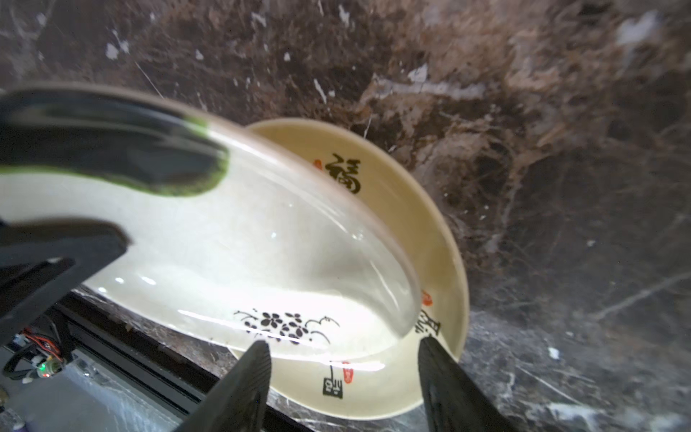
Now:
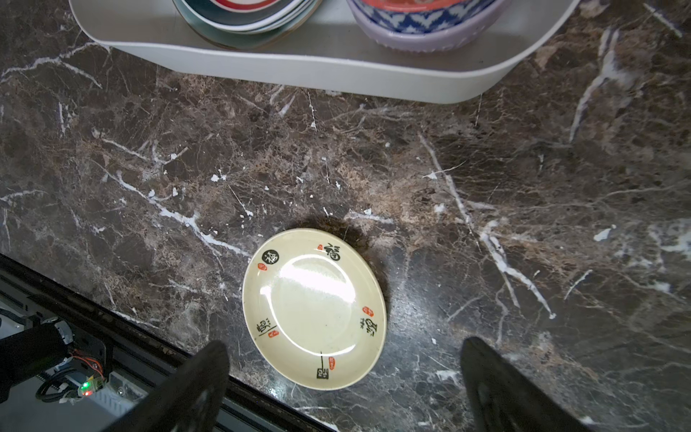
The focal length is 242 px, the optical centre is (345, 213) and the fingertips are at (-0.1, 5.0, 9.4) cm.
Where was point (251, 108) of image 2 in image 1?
out of view
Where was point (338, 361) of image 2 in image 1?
[358, 373]
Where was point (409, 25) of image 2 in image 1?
out of view
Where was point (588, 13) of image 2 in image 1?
out of view
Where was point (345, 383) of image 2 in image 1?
[369, 414]
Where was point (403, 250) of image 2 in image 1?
[506, 164]
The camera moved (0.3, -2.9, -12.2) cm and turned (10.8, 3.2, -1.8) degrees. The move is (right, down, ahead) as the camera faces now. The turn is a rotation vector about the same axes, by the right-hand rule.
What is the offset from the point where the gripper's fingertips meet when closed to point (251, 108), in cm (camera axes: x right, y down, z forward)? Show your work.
Same point in image 1: out of view, so can't triangulate
Depth ≈ 24.8 cm
Right of the camera ≈ -9.6 cm
Down from the camera ≈ -10.1 cm
Offset = (right, down, depth) − fingertips = (-9.6, -10.1, 24.8) − (-0.1, 5.0, 9.4) = (-9.5, -15.1, 15.4) cm
Is that point where the fingertips would close? no
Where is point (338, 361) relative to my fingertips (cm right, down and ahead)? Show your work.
Same point in image 1: (358, 373)
Lens distortion: small
Without the rotation = (358, 373) rotated by (-10.8, -3.2, 1.8) degrees = (339, 449)
Parallax in y = 449 − 361 = 88 px
Pixels from centre = 449 − 213 = 236 px
Depth = (focal length × move down − pixels from centre × move ahead) / parallax = (242 × (-2.9) − 236 × (-12.2)) / 88 = (-701.8 − (-2879.2)) / 88 = 2177.4 / 88 = 24.7 cm
Right of the camera ≈ -0.7 cm
Down from the camera ≈ 14.0 cm
Offset = (right, down, depth) − fingertips = (-0.7, 14.0, 24.7) − (-0.1, 5.0, 9.4) = (-0.6, 9.0, 15.3) cm
Is that point where the fingertips would close? no
